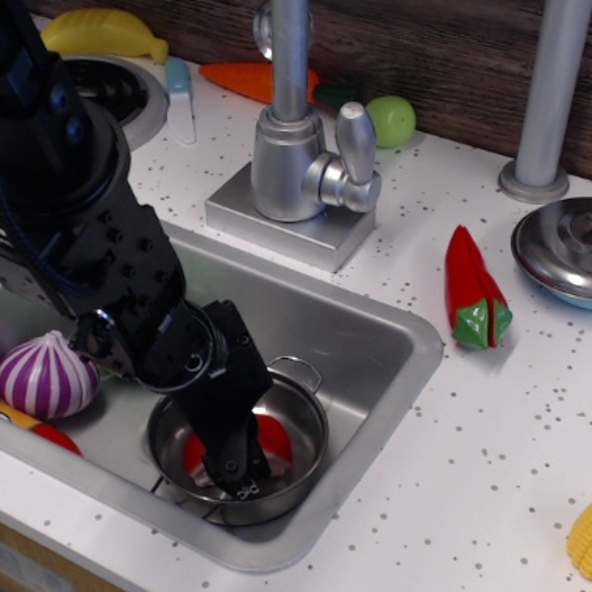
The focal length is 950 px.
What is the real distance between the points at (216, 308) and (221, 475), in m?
0.083
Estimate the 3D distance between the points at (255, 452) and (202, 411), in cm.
3.3
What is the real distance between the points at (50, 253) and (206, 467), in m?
0.186
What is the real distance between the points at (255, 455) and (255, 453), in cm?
0.1
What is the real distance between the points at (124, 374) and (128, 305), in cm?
5.7
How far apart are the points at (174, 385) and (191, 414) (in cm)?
3.5
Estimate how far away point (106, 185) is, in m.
0.298
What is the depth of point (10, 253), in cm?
29.9
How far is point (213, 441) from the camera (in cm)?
45.4
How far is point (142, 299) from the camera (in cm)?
36.7
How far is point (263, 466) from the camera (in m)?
0.468
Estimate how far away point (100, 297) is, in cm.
34.1
